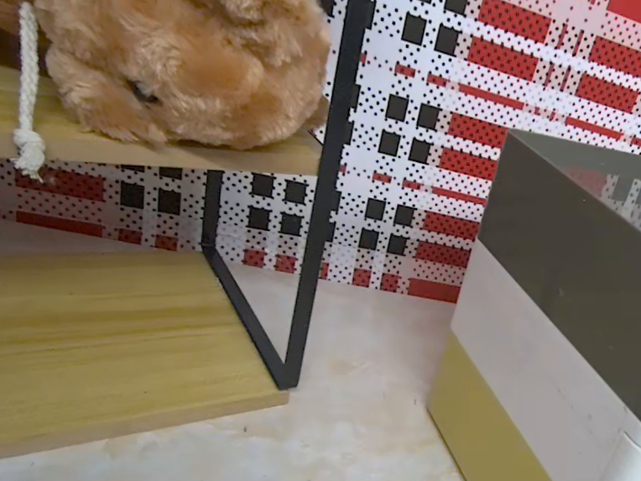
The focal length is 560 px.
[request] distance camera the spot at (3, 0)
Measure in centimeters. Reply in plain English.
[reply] Measured from the camera, the spot at (3, 0) is 31.3 centimeters away.
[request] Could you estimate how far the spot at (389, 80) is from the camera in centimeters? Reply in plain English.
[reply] Judging by eye, the spot at (389, 80) is 54.9 centimeters from the camera.
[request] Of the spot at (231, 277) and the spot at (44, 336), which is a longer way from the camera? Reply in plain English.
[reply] Comparing the spot at (44, 336) and the spot at (231, 277), the more distant object is the spot at (231, 277).
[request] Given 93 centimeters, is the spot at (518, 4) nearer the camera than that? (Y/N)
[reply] Y
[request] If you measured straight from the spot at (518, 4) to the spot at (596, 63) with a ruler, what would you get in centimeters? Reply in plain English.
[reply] distance from the spot at (518, 4) to the spot at (596, 63) is roughly 9.4 centimeters
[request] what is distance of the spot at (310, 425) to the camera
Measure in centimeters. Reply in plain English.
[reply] In camera coordinates, the spot at (310, 425) has a depth of 41.3 centimeters.
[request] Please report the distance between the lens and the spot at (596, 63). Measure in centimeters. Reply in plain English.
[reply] The depth of the spot at (596, 63) is 52.1 centimeters.
